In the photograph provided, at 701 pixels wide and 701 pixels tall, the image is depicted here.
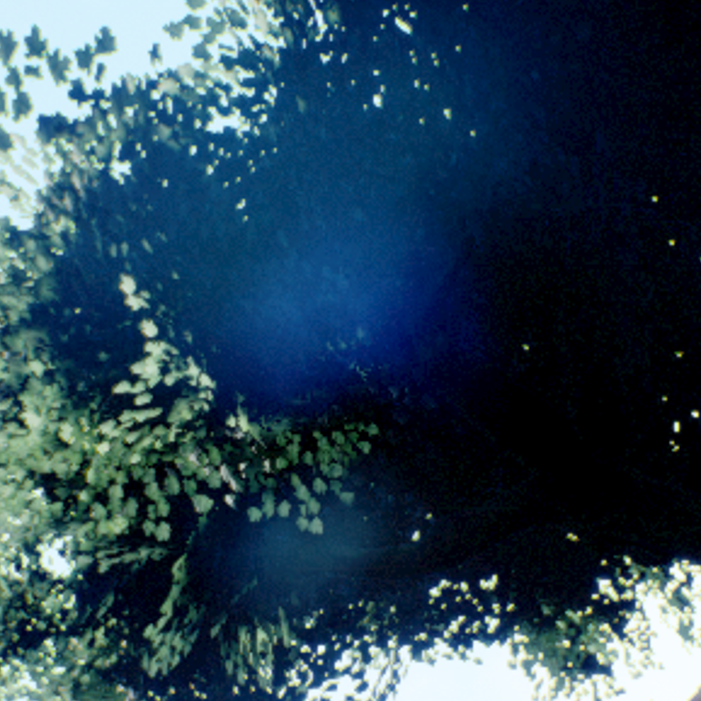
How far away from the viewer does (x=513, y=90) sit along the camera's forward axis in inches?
759

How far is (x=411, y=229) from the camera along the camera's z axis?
2423cm

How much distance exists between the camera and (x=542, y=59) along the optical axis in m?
20.1

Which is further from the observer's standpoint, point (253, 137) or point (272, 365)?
point (253, 137)

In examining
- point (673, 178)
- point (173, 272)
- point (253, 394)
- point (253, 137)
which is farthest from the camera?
point (673, 178)

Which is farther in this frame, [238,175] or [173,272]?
[238,175]

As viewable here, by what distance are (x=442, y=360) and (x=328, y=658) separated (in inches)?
639

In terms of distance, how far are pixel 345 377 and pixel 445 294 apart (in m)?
7.94

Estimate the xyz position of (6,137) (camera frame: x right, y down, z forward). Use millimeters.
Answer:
(-11507, -6902, 26255)

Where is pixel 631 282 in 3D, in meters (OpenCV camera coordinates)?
(6.36, -1.43, 18.41)

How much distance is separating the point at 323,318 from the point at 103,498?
788 cm

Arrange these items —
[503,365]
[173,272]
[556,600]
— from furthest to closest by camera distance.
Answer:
[556,600], [503,365], [173,272]

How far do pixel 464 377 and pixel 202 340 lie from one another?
7.26 meters

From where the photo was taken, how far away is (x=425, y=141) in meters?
21.7

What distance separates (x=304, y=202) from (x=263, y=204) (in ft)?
18.9

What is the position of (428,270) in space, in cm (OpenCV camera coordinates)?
(229, -231, 2455)

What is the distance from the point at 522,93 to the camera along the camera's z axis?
1965 cm

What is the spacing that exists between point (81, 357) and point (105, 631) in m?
10.9

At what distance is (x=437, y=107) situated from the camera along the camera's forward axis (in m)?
22.8

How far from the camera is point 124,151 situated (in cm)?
2339

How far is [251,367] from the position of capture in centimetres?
1719

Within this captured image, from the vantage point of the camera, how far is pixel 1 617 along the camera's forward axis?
72.8 feet

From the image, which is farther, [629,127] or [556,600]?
[556,600]
